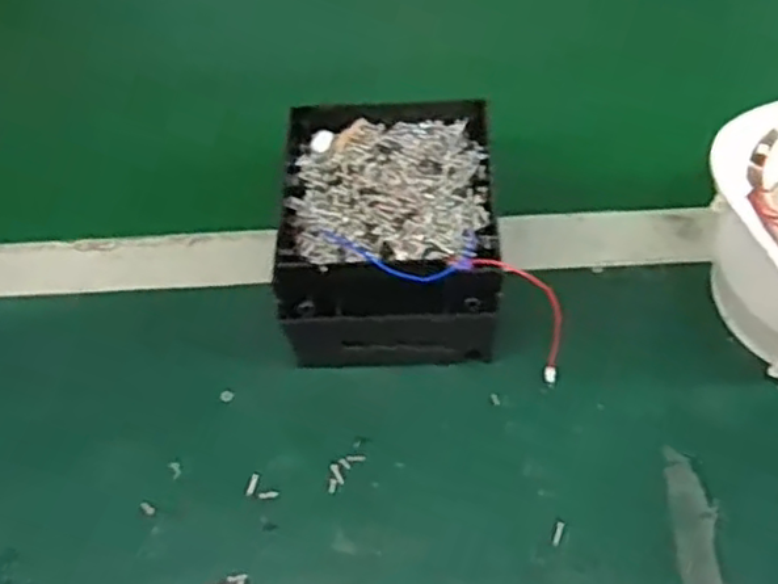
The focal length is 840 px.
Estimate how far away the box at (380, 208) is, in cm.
49.2
